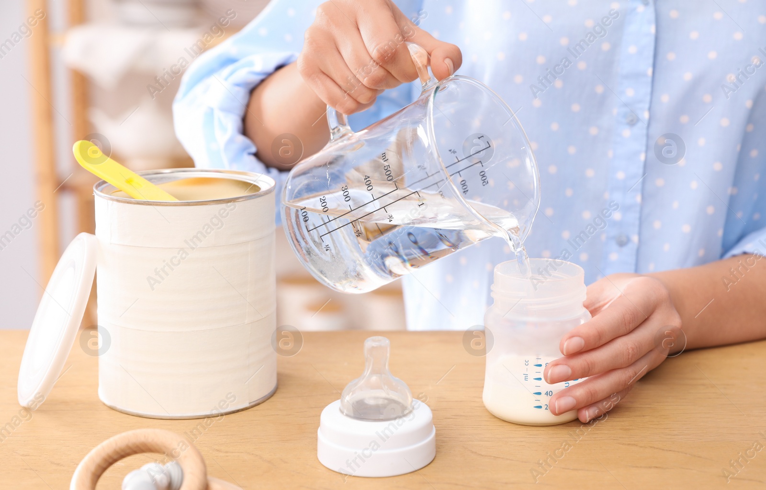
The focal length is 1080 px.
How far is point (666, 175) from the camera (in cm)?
78.6
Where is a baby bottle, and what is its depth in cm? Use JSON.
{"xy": [531, 338], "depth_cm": 58.4}
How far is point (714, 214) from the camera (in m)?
0.786
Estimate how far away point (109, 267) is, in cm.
58.9
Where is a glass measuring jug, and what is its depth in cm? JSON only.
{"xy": [412, 185], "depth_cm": 54.3}
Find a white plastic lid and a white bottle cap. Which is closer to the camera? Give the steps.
White plastic lid: pixel (57, 320), depth ≈ 59.1 cm
White bottle cap: pixel (376, 442), depth ≈ 53.4 cm
Depths: 53.4 < 59.1
Closer to the camera: white bottle cap
